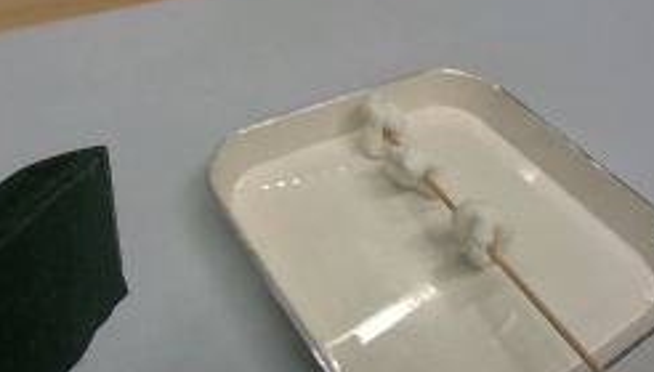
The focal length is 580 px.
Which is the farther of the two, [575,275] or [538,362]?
[575,275]

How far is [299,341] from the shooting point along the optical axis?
0.197 m

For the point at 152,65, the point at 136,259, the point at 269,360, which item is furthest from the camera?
the point at 152,65

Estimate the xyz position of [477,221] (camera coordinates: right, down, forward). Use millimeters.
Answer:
(55, 13, 212)

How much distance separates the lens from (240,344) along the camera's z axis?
0.195 m

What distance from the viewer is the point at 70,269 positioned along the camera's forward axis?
3.07 inches

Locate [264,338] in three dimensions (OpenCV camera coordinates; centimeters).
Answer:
(-2.1, 5.1, 19.7)

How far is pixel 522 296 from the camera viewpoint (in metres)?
0.215

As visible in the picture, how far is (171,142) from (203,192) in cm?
3.5

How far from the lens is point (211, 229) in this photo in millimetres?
226

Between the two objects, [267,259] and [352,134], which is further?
[352,134]

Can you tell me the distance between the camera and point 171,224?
0.742 feet

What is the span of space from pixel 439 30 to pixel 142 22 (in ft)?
0.570

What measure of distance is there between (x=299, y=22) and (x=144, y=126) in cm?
12.0

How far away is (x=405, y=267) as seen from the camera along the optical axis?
0.219 m

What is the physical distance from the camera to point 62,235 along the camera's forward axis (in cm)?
7.6

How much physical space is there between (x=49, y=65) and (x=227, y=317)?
172 mm
